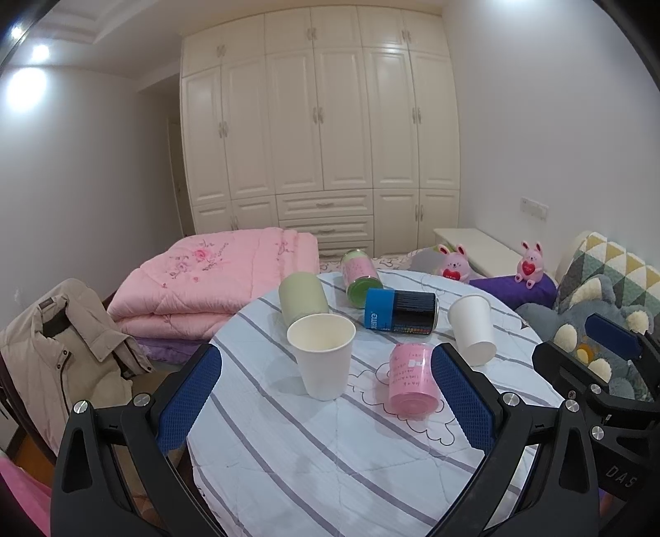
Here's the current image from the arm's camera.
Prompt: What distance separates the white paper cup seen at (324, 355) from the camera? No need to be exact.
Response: Approx. 9 in

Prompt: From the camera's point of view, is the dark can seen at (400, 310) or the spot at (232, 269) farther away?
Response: The spot at (232, 269)

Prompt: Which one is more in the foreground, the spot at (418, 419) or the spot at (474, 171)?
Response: The spot at (418, 419)

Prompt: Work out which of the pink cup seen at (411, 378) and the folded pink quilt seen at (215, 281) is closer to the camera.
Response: The pink cup

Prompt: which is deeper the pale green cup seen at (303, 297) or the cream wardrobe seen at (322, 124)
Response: The cream wardrobe

